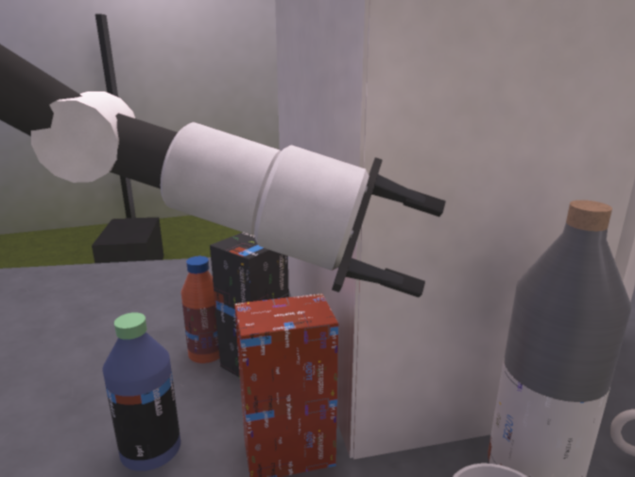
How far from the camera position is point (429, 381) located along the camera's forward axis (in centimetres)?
52.9

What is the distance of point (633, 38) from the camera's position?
0.434 m

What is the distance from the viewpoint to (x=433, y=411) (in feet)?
1.790

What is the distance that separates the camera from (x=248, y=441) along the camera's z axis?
1.623ft

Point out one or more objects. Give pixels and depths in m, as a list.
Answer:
- box [288, 384]: 0.481 m
- bottle [561, 351]: 0.392 m

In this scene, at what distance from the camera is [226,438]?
574 millimetres

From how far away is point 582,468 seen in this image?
43.9 cm

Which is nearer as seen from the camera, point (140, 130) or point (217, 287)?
point (140, 130)

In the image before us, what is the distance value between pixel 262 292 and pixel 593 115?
41.1cm

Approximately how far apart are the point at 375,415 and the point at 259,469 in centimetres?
13.4

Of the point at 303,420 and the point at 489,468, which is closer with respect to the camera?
the point at 489,468

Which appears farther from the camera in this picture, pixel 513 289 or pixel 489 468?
pixel 513 289

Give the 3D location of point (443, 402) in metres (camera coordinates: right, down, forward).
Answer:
(0.140, 0.182, 0.544)

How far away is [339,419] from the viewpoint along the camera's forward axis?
1.914ft

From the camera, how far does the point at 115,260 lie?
2675mm

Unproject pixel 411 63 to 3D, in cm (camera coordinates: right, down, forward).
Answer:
(7.7, -14.2, 39.9)

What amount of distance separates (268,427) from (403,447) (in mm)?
166

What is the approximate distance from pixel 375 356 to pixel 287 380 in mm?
93
